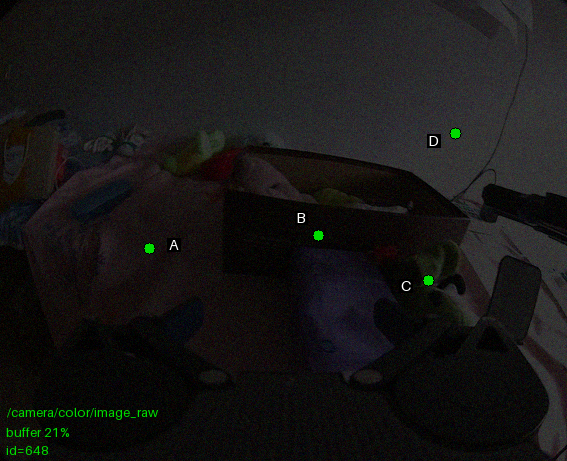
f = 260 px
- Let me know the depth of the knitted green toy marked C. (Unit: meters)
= 0.228
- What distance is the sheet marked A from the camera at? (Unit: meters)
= 0.353
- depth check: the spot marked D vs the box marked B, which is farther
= spot marked D
